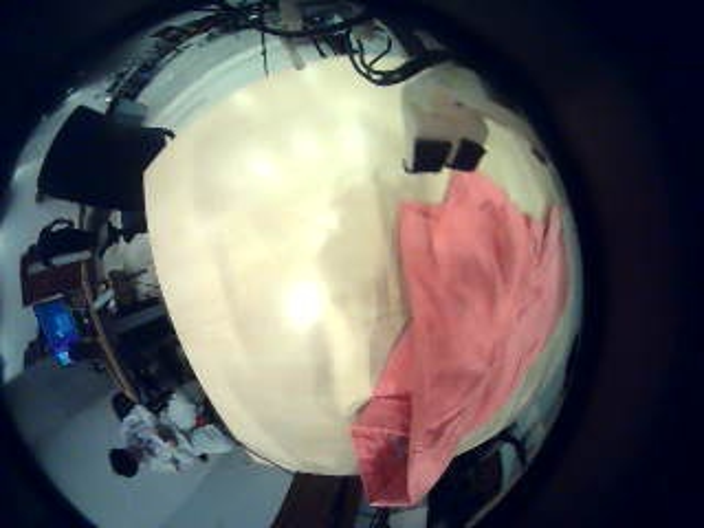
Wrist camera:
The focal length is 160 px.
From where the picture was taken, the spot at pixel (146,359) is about 139 centimetres away.
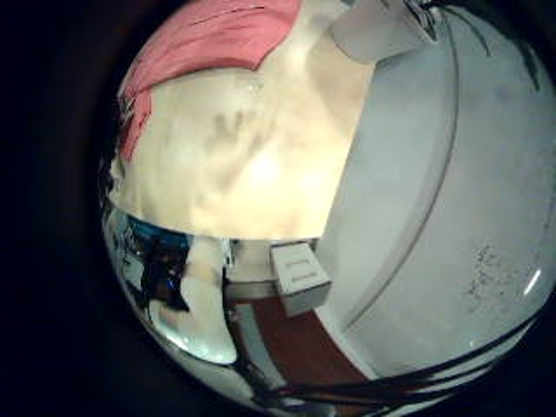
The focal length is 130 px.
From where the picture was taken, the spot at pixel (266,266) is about 118 centimetres away.
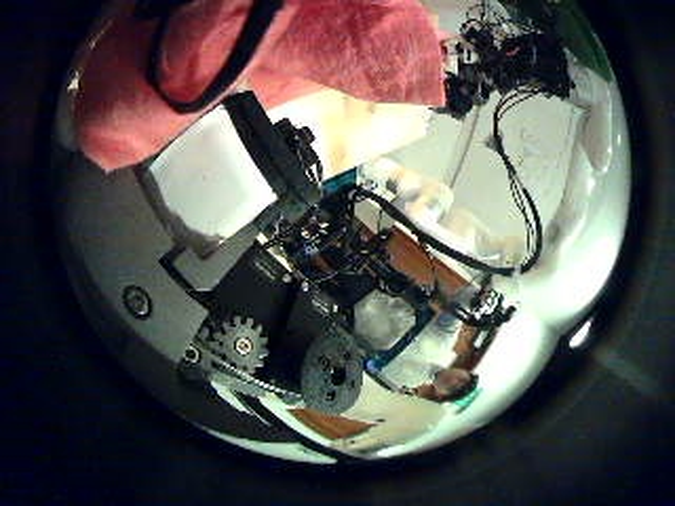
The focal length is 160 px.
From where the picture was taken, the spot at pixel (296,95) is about 29 centimetres away.
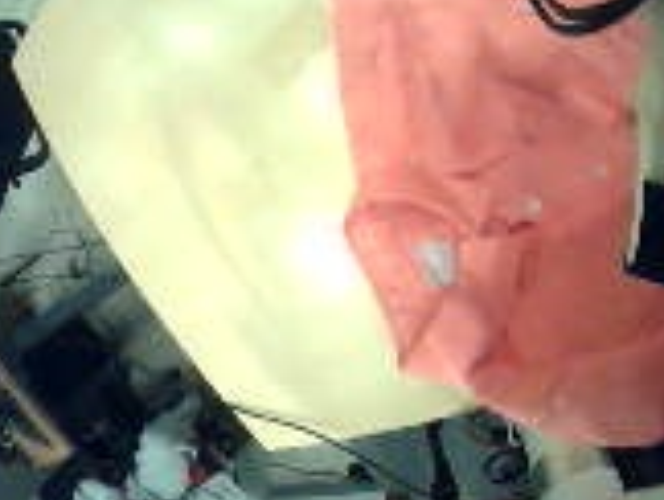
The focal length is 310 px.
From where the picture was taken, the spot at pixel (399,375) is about 34 centimetres away.
